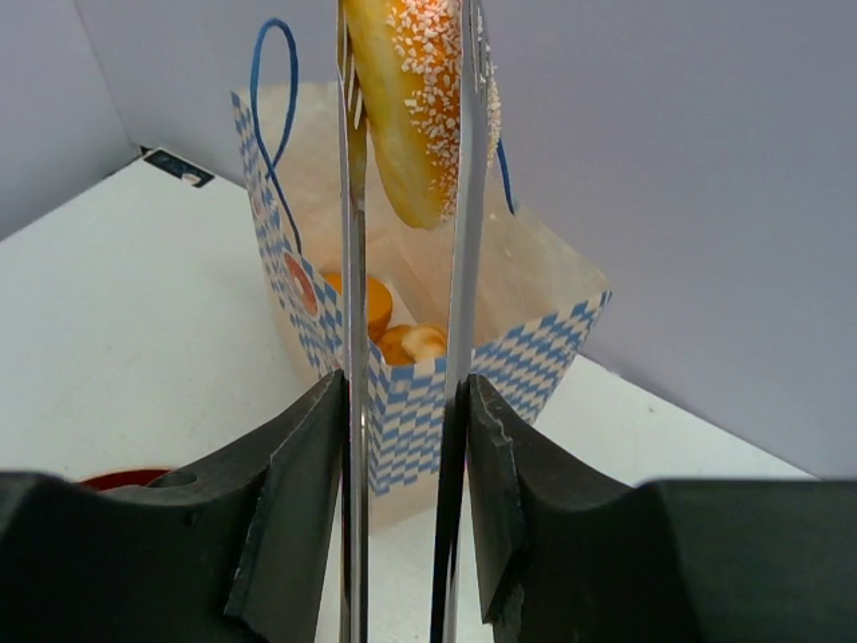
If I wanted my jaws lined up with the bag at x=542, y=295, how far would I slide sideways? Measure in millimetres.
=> The lateral offset of the bag at x=542, y=295 from the gripper fingertips is 86 millimetres to the right.
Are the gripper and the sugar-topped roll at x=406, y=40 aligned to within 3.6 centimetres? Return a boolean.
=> false
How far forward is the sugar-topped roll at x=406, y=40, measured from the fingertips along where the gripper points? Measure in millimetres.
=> Along the tool axis, the sugar-topped roll at x=406, y=40 sits beyond the tool tip by 66 millimetres.
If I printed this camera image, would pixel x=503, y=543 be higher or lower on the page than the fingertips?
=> In the camera image, pixel x=503, y=543 appears lower than the fingertips.
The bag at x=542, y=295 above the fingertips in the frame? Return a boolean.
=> True.
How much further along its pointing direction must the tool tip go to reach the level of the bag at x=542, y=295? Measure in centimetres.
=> Depth-wise, along the approach, the bag at x=542, y=295 lies in front of the fingers by 17.3 centimetres.
